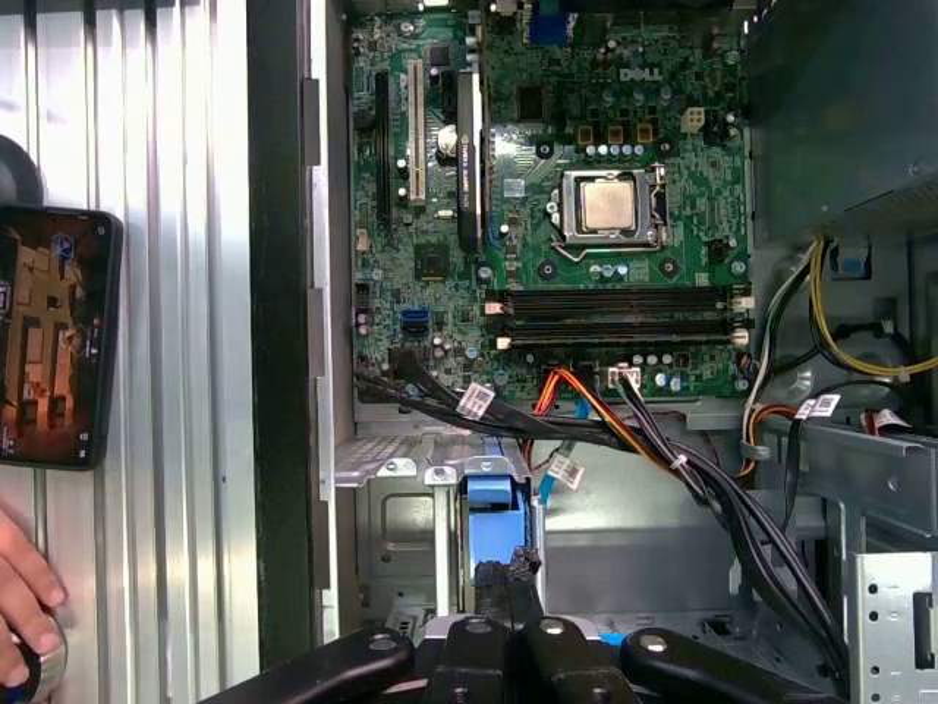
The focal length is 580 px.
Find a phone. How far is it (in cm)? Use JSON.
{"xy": [60, 338], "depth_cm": 36.5}
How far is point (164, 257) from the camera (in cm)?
37.7
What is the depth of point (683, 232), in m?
0.358
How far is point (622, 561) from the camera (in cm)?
37.4
